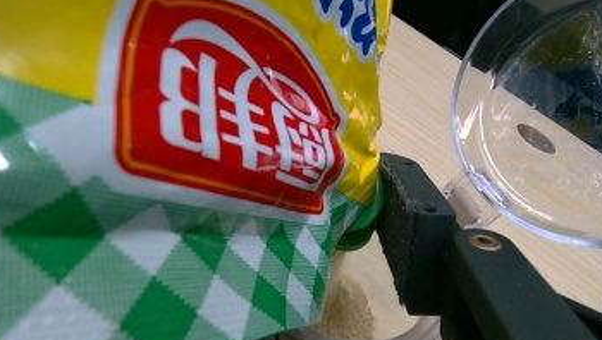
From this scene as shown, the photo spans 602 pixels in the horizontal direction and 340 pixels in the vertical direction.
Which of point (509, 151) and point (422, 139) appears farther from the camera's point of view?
point (422, 139)

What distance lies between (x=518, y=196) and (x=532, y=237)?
0.690ft

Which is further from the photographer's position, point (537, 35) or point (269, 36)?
point (537, 35)

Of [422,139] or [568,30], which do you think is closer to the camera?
[568,30]

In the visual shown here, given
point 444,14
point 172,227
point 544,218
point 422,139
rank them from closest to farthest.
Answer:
point 172,227, point 544,218, point 422,139, point 444,14

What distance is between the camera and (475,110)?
13.0 cm

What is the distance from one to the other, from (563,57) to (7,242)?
14.5 centimetres

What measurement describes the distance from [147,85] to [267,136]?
0.066 ft

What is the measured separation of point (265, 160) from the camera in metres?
0.060

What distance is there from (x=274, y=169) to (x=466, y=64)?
0.095 m

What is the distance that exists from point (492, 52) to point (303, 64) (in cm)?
8.6

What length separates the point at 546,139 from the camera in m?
0.120

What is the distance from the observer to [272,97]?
0.064m

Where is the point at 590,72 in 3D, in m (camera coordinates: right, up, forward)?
(0.090, 0.030, 0.112)

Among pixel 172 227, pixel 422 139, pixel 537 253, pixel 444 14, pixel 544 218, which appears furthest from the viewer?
pixel 444 14

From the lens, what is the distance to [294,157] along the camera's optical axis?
64 millimetres

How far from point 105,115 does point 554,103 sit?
0.431 feet

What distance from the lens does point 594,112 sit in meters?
0.112

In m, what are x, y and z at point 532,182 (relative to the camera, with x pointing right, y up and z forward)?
(0.075, -0.004, 0.119)

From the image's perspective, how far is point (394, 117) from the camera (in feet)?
1.135

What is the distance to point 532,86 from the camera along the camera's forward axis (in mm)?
123

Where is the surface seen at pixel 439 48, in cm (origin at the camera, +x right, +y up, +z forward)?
(19.5, 17.1, 51.4)

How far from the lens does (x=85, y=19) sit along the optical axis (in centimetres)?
4.3
